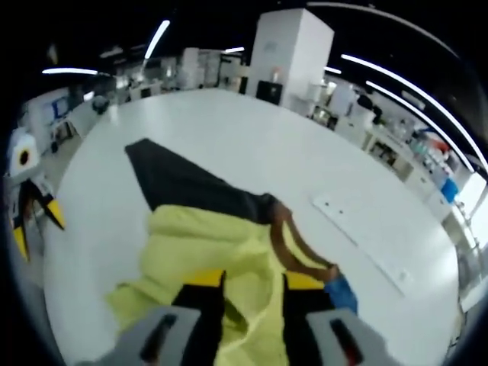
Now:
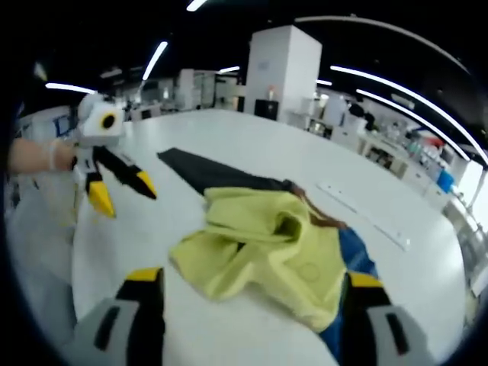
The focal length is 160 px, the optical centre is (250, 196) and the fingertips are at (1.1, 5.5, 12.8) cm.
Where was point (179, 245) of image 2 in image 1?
[118, 290]
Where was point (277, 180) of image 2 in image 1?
[254, 194]
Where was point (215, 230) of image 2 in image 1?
[146, 288]
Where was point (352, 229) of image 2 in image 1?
[345, 278]
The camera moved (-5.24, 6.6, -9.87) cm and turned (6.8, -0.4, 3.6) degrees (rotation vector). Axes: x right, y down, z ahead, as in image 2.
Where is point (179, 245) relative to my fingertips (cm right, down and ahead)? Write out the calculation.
Same point in image 1: (118, 290)
Lens distortion: too large to triangulate
Estimated depth ≈ 20.3 cm
Right of the camera ≈ -10.0 cm
Down from the camera ≈ 6.9 cm
From the fingertips = (right, down, depth) - fingertips = (-10.0, 6.9, 20.3) - (1.1, 5.5, 12.8) = (-11.1, 1.4, 7.5) cm
Between the fingers? no
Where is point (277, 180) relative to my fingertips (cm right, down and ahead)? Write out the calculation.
Same point in image 1: (254, 194)
Lens distortion: small
With the camera's turn undone = (254, 194) rotated by (-6.8, 0.4, -3.6) degrees = (256, 213)
Parallax in y = 213 - 180 = 33 px
Pixels from centre = 213 - 196 = 17 px
Depth = (focal length · move down - pixels from centre · move ahead) / parallax = (160 · 6.6 - 17 · (-9.87)) / 33 = (1056 - (-167.79)) / 33 = 1223.79 / 33 = 37.1 cm
Right of the camera ≈ 6.5 cm
Down from the camera ≈ -3.9 cm
From the fingertips = (right, down, depth) - fingertips = (6.5, -3.9, 37.1) - (1.1, 5.5, 12.8) = (5.4, -9.4, 24.3) cm
Between the fingers? no
